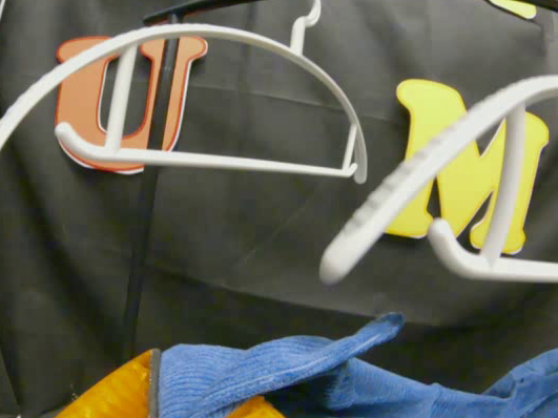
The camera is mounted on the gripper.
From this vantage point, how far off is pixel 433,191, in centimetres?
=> 53.2
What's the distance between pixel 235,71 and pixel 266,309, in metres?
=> 0.458
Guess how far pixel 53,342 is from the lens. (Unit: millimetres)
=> 607
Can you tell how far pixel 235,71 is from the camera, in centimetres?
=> 52.4
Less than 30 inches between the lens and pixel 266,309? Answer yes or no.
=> Yes.
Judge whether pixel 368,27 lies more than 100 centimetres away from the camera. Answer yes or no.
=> No.
